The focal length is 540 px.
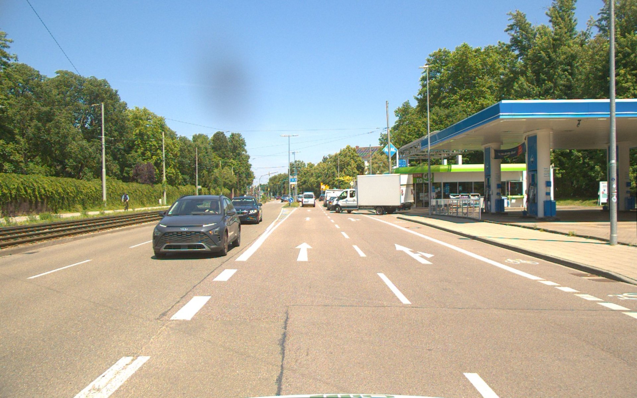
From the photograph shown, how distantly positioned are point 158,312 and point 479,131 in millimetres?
25931

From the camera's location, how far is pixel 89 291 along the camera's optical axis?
28.5 feet

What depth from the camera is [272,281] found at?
945cm

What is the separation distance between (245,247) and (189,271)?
455 centimetres

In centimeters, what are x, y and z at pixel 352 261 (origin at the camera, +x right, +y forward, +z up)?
(67, 1234, -145)

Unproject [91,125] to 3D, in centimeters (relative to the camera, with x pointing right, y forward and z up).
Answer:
(-2944, 6800, 847)

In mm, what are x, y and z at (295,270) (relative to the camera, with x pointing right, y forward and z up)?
(-572, 10706, -1432)

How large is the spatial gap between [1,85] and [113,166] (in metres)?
29.9

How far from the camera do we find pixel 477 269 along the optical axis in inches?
454

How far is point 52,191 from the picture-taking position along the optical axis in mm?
43812

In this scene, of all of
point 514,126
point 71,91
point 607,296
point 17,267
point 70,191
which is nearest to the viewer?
point 607,296

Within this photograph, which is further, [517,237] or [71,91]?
[71,91]

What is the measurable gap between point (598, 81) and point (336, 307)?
2139 inches

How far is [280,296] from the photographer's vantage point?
26.7ft

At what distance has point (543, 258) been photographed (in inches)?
558

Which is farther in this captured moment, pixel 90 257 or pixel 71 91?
pixel 71 91

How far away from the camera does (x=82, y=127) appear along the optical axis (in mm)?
69480

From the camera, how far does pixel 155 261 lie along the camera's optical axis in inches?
486

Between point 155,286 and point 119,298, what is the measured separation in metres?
1.05

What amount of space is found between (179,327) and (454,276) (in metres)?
5.98

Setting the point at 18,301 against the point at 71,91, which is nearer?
the point at 18,301

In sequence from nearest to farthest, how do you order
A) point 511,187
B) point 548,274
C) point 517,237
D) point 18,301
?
point 18,301 → point 548,274 → point 517,237 → point 511,187

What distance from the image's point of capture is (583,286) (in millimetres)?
9534
